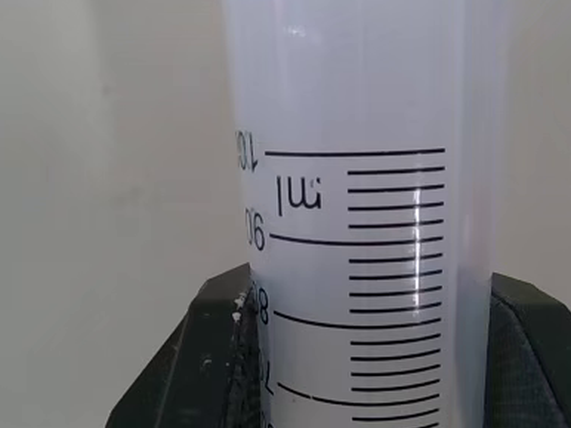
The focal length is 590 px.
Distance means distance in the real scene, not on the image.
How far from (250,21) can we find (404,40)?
0.067 ft

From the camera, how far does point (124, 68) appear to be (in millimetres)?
103

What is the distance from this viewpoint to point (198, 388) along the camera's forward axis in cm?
6.6

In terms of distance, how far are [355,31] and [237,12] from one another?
1.8cm

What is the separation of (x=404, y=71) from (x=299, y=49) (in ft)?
0.043

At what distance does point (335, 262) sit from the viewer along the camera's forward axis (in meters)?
0.074

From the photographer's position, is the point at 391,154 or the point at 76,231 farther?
the point at 76,231

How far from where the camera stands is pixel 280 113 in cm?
7.5

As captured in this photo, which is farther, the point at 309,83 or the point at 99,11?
the point at 99,11

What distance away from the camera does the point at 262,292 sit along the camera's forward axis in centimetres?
8.3

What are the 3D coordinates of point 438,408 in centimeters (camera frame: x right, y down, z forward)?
(2.1, 2.6, 7.8)

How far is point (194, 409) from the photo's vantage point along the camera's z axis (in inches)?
2.48

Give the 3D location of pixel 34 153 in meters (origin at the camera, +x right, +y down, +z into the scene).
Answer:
(-0.044, -0.011, 0.105)

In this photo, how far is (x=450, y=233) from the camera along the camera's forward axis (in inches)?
2.85

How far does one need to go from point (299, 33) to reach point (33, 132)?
0.057 m

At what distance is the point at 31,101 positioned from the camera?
0.105m

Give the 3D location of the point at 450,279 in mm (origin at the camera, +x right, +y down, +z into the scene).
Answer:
(21, 8, 74)

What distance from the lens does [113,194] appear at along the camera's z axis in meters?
0.103
